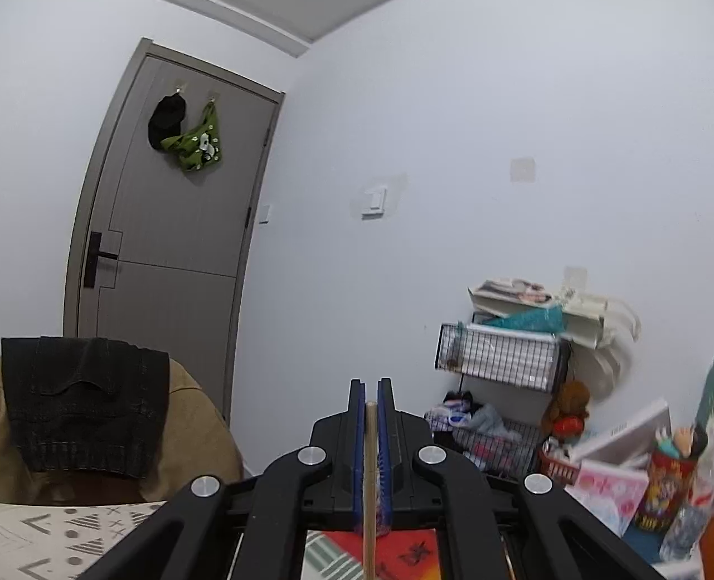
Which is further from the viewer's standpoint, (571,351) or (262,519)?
(571,351)

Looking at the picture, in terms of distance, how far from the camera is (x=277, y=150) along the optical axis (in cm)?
162.6

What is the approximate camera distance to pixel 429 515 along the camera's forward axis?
0.061 m

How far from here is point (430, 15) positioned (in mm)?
1012

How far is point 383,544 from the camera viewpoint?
36.1 centimetres

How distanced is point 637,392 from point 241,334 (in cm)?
162.5

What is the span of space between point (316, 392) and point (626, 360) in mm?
985

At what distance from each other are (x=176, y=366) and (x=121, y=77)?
1.438 m

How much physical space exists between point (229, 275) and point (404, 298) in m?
1.029

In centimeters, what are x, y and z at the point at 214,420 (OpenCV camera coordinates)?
(-23.6, 21.4, 50.4)

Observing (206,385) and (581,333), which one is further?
(206,385)

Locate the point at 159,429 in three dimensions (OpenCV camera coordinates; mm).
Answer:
(-304, 209, 429)

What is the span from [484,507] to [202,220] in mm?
1673

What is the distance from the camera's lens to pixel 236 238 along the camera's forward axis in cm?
164.0

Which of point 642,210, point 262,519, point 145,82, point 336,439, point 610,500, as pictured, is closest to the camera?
point 262,519

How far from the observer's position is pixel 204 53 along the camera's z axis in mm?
1314

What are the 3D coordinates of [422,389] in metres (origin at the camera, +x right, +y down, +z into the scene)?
(0.177, 0.267, 0.887)

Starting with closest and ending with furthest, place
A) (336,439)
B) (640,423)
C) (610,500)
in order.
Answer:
(336,439) < (610,500) < (640,423)

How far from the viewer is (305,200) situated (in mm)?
1377

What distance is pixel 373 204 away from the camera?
109.3cm

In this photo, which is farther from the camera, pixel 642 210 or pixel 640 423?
pixel 642 210

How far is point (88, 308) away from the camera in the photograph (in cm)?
113.8

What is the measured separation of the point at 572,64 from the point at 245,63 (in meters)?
1.574
